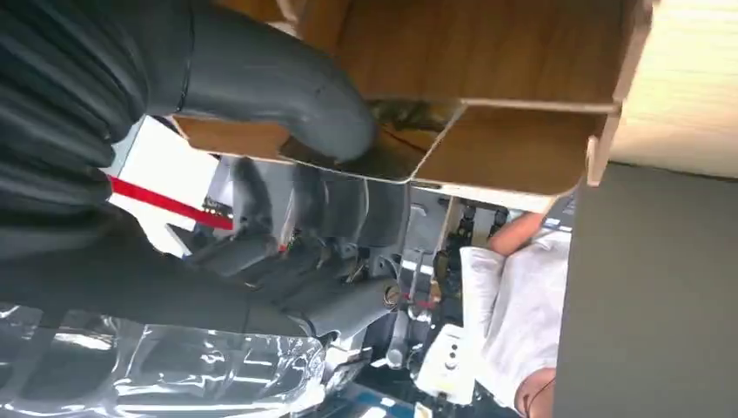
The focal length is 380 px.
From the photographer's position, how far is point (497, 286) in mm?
982

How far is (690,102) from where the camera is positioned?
0.25m

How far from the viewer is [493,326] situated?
94.9cm

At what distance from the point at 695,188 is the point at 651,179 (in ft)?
0.12

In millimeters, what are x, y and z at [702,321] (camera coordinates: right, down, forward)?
(249, 82, 279)

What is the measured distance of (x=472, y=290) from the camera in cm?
99.3

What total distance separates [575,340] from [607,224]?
114mm

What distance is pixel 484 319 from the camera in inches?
38.15

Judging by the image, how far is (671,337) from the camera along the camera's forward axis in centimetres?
27.5

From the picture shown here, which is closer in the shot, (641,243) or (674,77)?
(674,77)

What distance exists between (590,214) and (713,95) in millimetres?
128

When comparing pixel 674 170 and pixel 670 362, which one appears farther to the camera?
pixel 674 170

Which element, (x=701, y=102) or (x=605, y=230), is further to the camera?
(x=605, y=230)

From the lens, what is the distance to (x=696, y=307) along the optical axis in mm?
285

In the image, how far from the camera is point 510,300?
3.090 feet

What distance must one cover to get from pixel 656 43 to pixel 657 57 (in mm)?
15

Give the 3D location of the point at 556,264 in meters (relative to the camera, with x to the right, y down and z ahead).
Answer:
(0.460, 0.130, 0.924)

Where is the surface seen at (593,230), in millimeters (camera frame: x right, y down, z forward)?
(197, 16, 330)

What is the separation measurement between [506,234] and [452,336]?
3.913 ft

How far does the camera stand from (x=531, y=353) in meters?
0.89

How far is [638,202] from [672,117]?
0.303 ft
